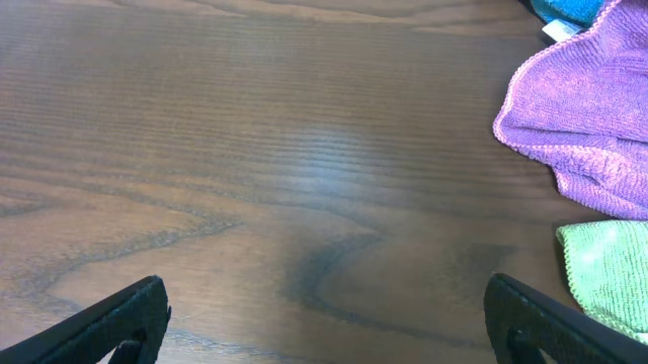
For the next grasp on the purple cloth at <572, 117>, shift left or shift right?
From what I can see, right.
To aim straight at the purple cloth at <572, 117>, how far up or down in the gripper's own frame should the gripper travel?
24 mm up in the wrist view.
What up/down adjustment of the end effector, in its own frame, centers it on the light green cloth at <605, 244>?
The up/down offset of the light green cloth at <605, 244> from the tool axis, in the end effector's frame, is 33 mm down.
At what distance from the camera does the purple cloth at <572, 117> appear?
Roughly 199 mm.
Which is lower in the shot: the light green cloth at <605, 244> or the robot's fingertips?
In the shot, the robot's fingertips appear lower than the light green cloth at <605, 244>.
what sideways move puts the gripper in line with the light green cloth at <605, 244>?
Should be 153 mm to the right.
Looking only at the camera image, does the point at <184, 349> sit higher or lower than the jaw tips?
The point at <184, 349> is lower in the camera image.
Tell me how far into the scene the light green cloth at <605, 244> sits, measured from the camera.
The light green cloth at <605, 244> sits about 176 mm away.
